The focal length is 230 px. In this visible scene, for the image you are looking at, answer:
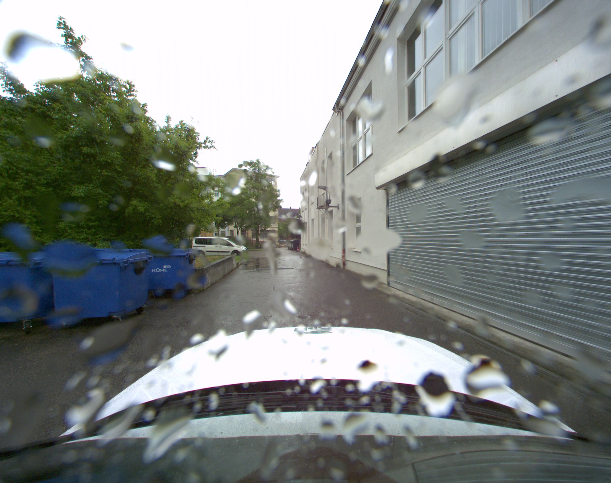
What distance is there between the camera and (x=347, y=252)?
37.9 ft

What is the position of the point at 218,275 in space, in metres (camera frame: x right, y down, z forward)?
(-3.51, 1.36, 8.84)

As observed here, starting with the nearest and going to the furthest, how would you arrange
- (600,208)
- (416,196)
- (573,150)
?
(600,208), (573,150), (416,196)

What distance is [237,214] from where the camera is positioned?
37674mm

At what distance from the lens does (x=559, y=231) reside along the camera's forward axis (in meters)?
3.09

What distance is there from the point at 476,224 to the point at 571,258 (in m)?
1.48

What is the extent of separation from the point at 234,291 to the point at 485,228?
6386 millimetres

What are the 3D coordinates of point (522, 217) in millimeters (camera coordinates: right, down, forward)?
(3280, -349, 3523)

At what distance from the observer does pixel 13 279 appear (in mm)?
3839

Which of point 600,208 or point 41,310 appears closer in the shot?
point 600,208

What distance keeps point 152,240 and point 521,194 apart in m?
12.0

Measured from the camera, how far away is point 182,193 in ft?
34.7

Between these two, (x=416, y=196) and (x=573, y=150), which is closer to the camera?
(x=573, y=150)

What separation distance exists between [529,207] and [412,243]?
9.68 ft

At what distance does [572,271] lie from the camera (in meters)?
2.95

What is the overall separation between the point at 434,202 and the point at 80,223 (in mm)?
11160

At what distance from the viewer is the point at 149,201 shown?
9427 mm

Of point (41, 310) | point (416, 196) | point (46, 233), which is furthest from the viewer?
point (46, 233)

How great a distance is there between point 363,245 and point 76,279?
8.37m

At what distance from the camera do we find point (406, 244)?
648 centimetres

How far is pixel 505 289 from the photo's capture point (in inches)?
150

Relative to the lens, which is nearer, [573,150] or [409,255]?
[573,150]

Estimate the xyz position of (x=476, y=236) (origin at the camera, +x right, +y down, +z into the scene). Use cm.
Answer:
(316, -7, 433)
